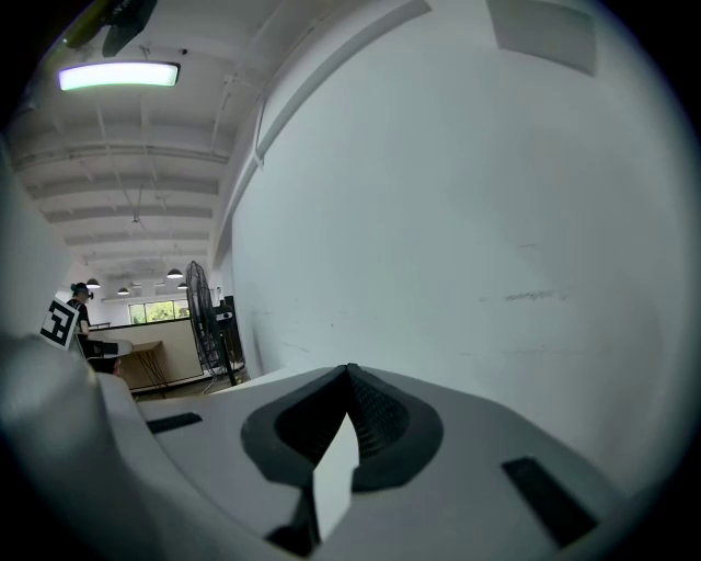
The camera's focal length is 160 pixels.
Along the camera's viewing axis, the surface at (262, 277) is 869 mm out.
The estimated depth of the surface at (284, 318) from the camera is 708 mm.
The estimated depth of the surface at (481, 273) from the camera is 234 mm.
Of the surface at (372, 146) and the surface at (215, 214), the camera is closer to the surface at (372, 146).
Between the surface at (354, 235) and the surface at (478, 231), the one that comes first in depth is the surface at (478, 231).
